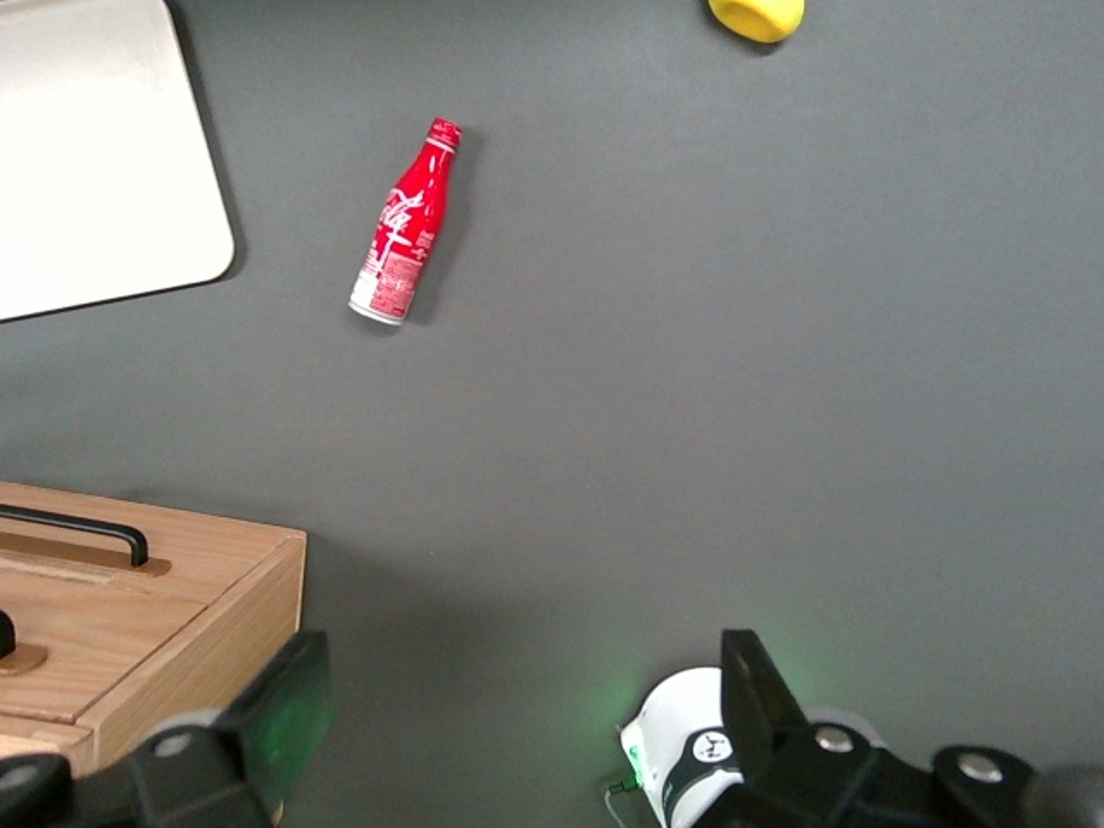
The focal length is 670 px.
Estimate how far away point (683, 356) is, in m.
0.66
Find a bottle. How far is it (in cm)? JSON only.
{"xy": [411, 216], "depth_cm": 59.1}
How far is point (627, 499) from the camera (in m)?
0.69
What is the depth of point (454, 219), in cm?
63.7
